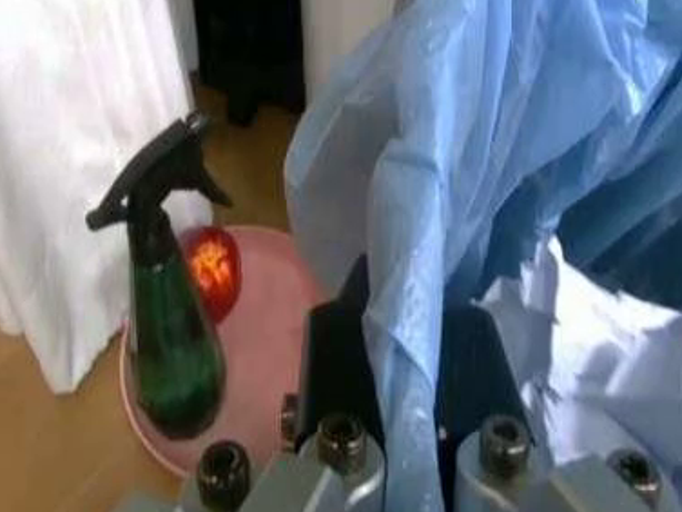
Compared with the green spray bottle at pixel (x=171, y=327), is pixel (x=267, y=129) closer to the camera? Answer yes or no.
no
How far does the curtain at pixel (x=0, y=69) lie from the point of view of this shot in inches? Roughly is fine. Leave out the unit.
15
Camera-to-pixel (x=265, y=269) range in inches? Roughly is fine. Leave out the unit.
23
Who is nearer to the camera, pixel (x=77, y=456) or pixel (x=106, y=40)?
pixel (x=106, y=40)
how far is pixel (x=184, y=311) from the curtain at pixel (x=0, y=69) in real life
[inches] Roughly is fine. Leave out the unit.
7
